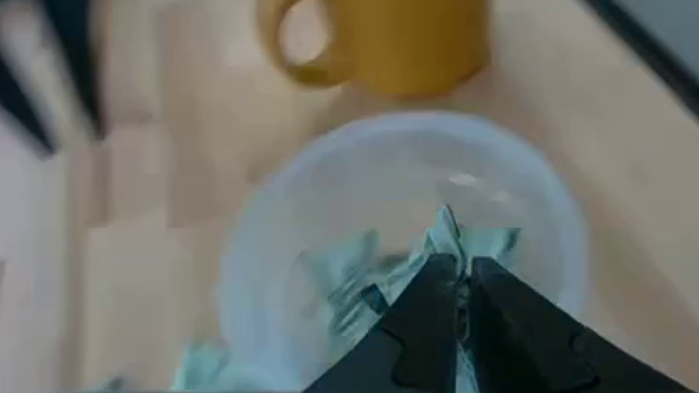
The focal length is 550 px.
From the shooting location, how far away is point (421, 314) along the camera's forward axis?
3.09 inches

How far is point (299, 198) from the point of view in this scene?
18.7 centimetres

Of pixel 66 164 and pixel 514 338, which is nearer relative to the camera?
pixel 514 338

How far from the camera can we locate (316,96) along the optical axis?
33.0 centimetres

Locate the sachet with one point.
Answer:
[451,235]

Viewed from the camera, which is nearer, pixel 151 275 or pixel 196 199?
pixel 151 275

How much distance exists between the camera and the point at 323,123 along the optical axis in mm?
315

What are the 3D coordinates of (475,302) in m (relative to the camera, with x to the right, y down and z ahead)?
(0.021, 0.018, 0.090)

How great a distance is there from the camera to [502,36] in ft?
1.07

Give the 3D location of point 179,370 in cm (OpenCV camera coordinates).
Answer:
(-6.9, 7.2, 23.6)

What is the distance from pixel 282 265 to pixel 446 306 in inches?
4.32

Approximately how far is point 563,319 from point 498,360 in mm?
11

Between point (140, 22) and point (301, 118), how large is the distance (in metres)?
0.17

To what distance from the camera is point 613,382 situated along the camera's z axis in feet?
0.19

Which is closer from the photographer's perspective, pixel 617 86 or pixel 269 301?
pixel 269 301

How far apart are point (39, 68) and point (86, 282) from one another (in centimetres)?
19.9

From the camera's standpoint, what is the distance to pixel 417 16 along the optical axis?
26.7cm

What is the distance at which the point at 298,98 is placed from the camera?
332mm
